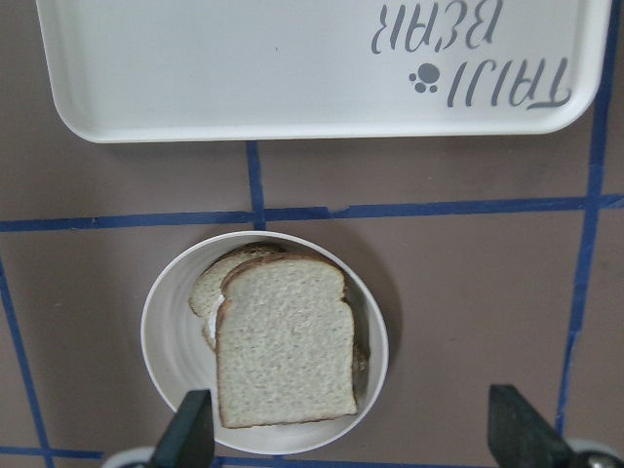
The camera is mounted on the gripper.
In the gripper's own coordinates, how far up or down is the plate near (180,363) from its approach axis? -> You'd move 7.4 cm down.
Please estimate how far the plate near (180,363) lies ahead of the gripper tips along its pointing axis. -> Close to 22.5 cm.
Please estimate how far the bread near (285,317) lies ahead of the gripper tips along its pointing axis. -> Close to 17.2 cm.
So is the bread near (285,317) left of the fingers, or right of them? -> Going by the photo, left.
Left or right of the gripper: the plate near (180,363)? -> Left, no doubt.
